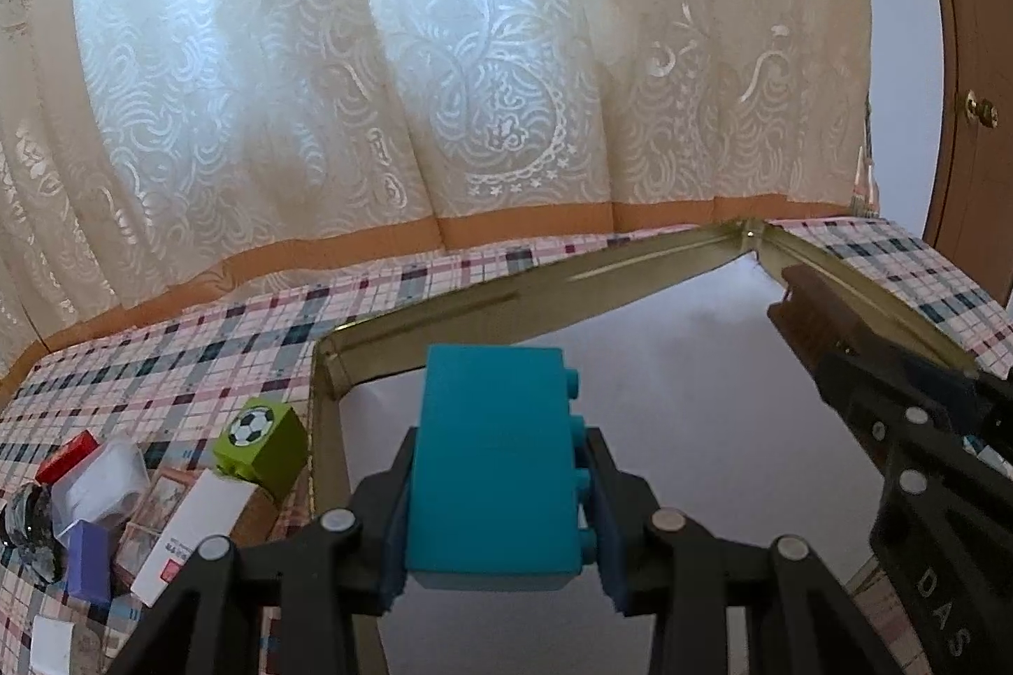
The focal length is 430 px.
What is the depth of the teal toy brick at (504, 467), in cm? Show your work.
True size ≈ 3.9 cm
Edge pixels: (413, 463), (580, 471)
Size in the image = √((580 - 413)² + (471 - 463)²) = 167 px
Depth = focal length · true size / size in the image = 430 · 3.9 / 167 = 10.0 cm
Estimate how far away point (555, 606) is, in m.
0.123
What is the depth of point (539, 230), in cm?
35.6
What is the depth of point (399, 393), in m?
0.209
